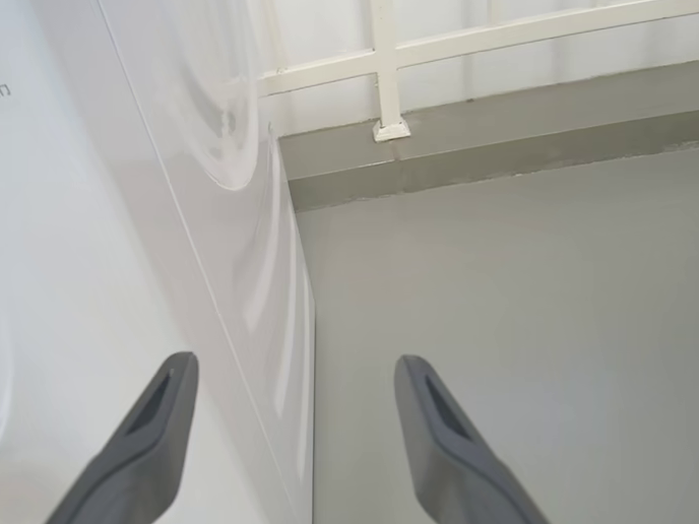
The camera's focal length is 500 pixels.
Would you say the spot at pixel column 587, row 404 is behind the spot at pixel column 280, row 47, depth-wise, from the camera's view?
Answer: no
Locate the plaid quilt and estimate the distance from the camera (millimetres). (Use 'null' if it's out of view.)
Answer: null
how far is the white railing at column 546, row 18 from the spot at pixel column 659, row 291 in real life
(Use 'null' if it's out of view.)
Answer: 489 mm
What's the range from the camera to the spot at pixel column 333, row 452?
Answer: 532 mm
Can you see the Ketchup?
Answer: no
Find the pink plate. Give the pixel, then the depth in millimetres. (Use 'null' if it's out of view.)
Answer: null
